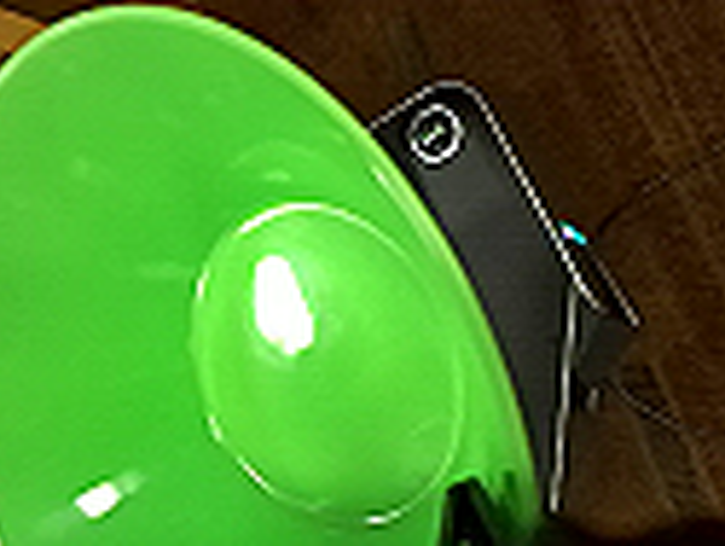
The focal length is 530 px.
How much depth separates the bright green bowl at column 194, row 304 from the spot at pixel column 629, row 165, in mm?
501
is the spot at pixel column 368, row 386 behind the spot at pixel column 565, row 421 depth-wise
no
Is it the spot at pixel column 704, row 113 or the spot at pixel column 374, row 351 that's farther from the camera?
spot at pixel column 704, row 113
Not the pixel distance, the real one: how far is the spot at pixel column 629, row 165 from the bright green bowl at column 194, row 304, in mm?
680
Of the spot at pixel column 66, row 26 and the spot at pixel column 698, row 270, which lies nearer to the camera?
spot at pixel column 66, row 26
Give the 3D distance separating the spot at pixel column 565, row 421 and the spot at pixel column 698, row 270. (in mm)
374
